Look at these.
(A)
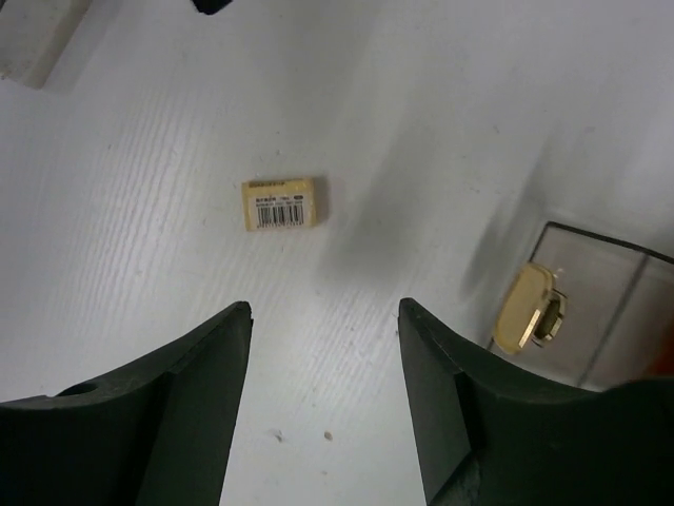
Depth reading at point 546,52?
I'd say 7.3 inches.
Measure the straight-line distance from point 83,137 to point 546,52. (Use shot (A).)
8.4 inches or so.
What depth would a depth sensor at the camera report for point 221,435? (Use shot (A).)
It's about 4.4 inches away.
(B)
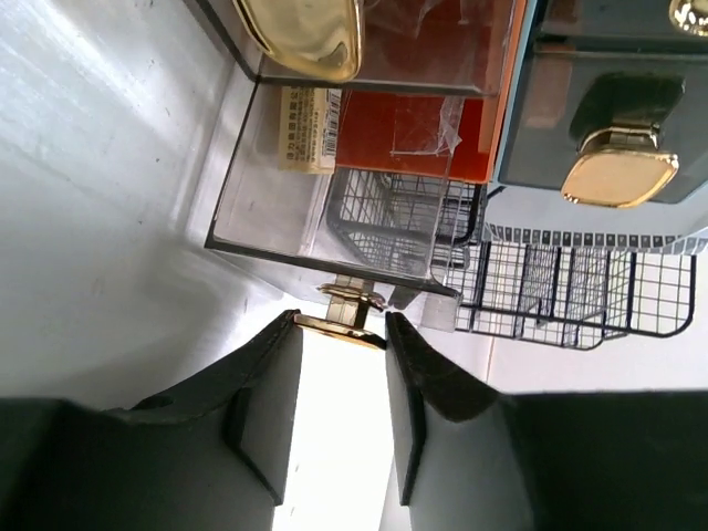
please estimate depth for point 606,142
It's 5.1 inches away.
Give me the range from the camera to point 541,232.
Approximately 13.6 inches.
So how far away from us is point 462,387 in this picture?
About 3.1 inches.
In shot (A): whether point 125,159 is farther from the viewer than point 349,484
No.
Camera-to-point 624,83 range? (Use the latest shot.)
4.5 inches.
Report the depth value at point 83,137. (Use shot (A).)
Around 7.4 inches.
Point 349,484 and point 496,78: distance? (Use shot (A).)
The distance is about 8.9 inches.
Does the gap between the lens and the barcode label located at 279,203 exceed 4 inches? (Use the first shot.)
Yes.
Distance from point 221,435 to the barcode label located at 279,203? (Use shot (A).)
It comes to 4.0 inches.
